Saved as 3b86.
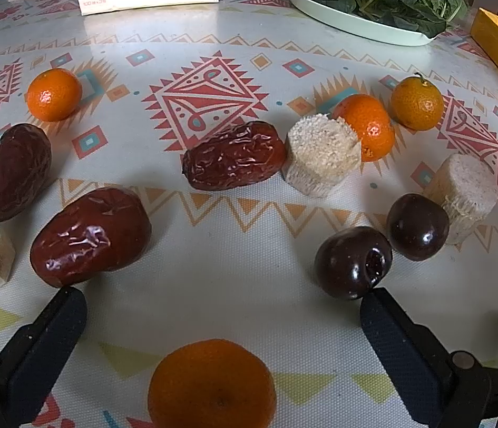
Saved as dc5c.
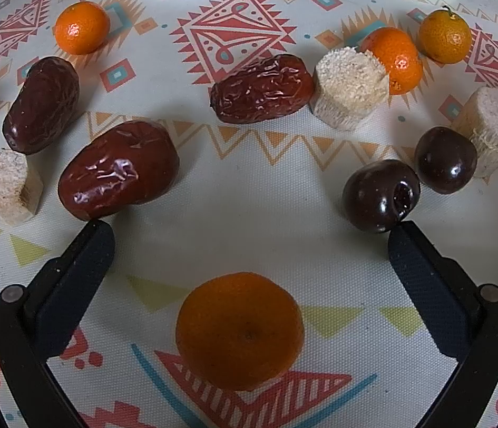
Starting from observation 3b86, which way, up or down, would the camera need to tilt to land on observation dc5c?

down

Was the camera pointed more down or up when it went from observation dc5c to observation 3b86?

up

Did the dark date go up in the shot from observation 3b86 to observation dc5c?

yes

